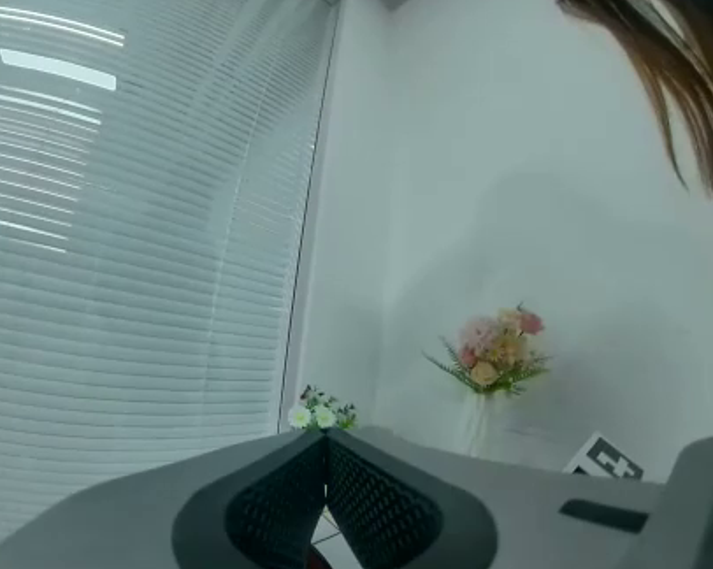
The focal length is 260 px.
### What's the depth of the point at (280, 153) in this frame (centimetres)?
About 56.1 cm

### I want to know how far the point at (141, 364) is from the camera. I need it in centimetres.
About 33.8 cm

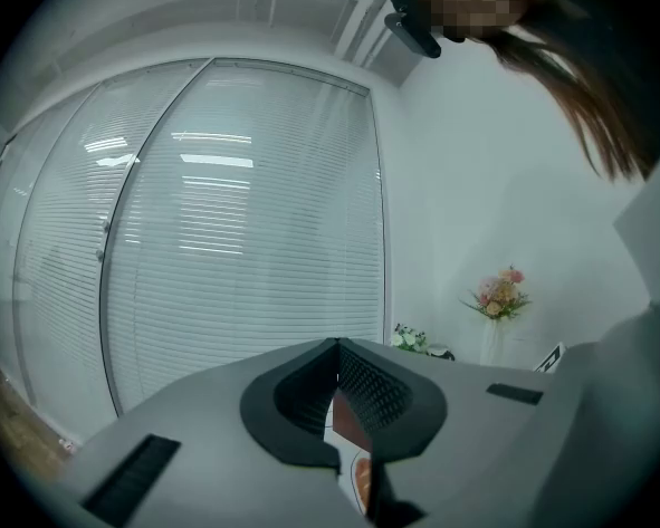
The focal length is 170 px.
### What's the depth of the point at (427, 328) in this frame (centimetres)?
About 66.9 cm

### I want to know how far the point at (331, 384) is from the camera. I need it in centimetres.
About 9.6 cm

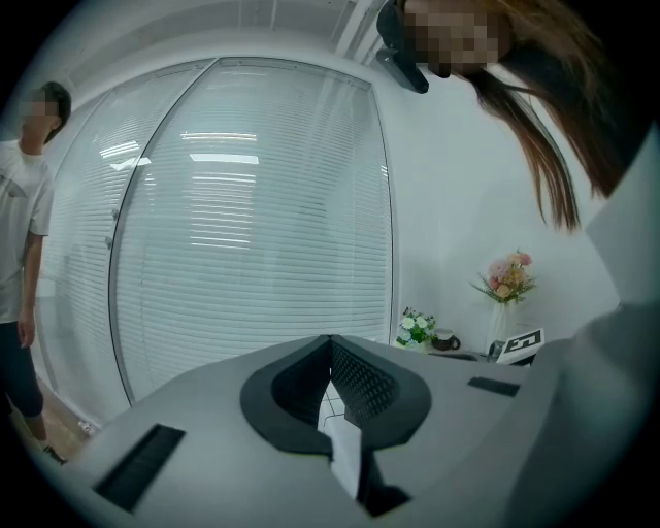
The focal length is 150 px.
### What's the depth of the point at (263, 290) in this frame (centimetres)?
About 45.3 cm

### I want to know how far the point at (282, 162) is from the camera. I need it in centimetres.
About 49.9 cm

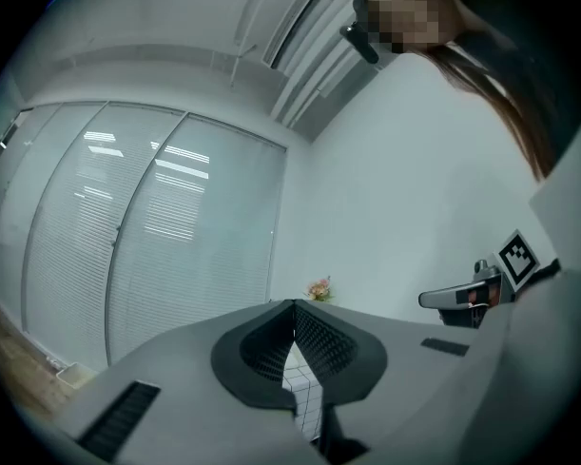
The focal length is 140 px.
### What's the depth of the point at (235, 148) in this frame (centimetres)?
About 113.2 cm

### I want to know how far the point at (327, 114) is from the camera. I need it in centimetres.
About 166.0 cm

